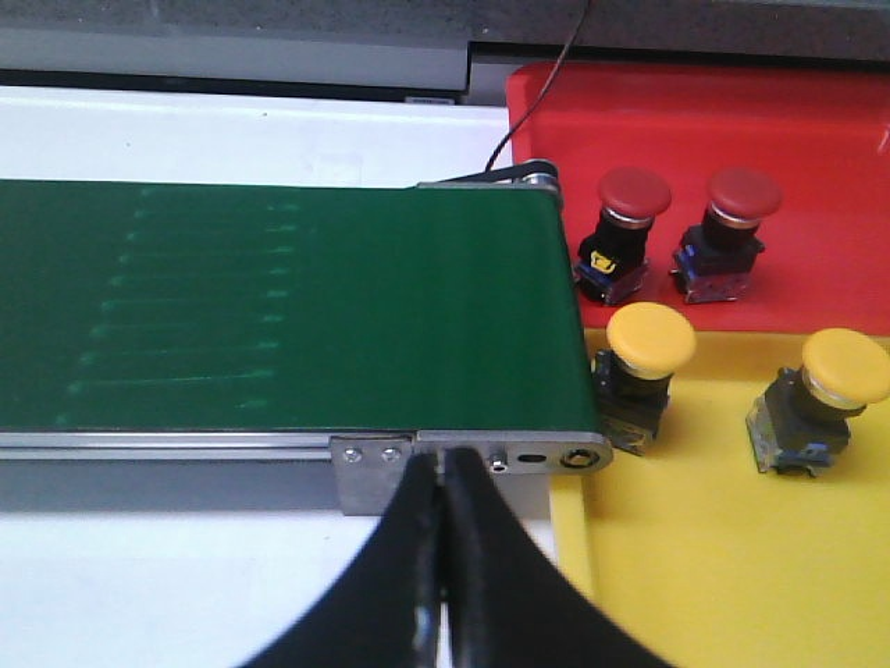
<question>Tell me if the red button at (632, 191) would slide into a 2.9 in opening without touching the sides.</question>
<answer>Yes</answer>
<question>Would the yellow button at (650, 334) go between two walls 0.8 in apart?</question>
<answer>No</answer>
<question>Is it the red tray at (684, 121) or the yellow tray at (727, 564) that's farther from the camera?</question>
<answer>red tray</answer>
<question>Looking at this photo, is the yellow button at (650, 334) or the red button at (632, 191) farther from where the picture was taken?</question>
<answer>red button</answer>
